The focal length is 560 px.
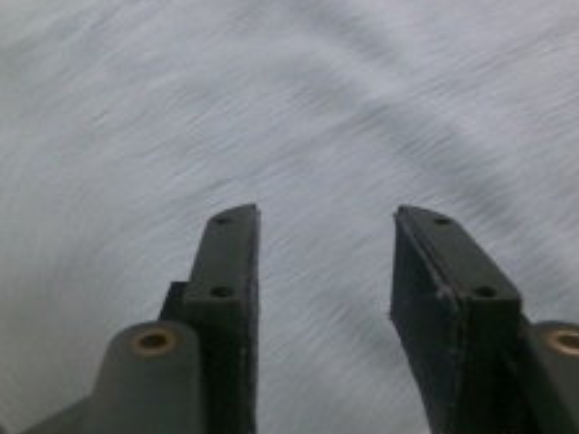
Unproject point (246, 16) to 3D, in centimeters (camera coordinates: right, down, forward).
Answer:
(-2.0, -9.5, 26.5)

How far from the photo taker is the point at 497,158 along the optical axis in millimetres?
203

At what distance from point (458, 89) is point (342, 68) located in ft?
0.161

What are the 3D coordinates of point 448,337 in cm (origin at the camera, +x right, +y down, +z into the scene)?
(2.2, 1.7, 7.8)

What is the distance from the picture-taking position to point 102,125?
0.762 feet

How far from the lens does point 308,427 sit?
6.28 inches

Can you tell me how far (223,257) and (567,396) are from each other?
4.9 centimetres

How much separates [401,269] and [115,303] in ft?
0.382

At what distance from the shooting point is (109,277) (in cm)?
19.2

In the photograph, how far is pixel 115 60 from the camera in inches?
10.07

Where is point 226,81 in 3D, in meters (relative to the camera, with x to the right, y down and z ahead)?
(-0.028, -0.059, 0.243)

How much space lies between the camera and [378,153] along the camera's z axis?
0.212 metres

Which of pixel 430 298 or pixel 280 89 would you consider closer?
pixel 430 298

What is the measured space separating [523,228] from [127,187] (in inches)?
5.56

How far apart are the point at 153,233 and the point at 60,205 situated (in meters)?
0.039

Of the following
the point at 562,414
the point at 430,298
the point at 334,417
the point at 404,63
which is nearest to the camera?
the point at 562,414

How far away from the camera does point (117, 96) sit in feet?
0.793

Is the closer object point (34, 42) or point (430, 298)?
point (430, 298)

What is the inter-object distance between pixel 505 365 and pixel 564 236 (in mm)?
124

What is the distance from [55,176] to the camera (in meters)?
0.217

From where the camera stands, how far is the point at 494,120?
213 mm

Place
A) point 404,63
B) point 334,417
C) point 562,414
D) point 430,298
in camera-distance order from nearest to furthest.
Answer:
point 562,414, point 430,298, point 334,417, point 404,63

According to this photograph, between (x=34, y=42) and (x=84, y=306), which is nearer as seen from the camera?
(x=84, y=306)
